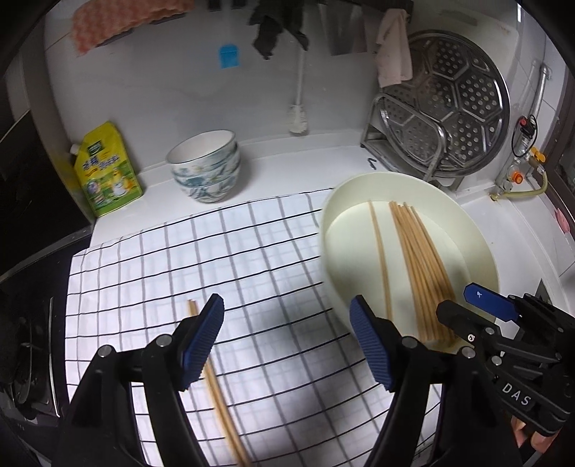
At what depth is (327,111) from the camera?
43.1 cm

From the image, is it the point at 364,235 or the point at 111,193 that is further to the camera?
the point at 111,193

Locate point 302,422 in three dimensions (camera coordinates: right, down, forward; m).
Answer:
(0.018, 0.203, 0.183)

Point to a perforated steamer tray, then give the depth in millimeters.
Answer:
[449, 107], 264 millimeters

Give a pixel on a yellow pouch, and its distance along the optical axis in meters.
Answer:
(104, 172), 0.311 meters

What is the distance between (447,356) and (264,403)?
8.30 inches

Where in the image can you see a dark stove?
(25,323)

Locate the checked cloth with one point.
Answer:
[172, 258]

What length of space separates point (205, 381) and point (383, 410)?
21.7cm

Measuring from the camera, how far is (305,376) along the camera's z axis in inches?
8.61

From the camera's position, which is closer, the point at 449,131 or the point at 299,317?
the point at 299,317

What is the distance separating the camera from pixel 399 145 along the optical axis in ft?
1.346

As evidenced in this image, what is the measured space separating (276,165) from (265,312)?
1.014 ft

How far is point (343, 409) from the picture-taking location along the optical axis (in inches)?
7.60

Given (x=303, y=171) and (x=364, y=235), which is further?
(x=303, y=171)

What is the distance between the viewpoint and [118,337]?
0.719 ft

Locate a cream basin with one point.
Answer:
(478, 248)

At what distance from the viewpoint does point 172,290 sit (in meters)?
0.272

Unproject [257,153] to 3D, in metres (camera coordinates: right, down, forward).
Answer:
(-0.064, -0.191, 0.455)

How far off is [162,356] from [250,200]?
33.8 centimetres

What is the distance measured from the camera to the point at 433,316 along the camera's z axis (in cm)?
23.3

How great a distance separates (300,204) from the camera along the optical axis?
0.352 meters
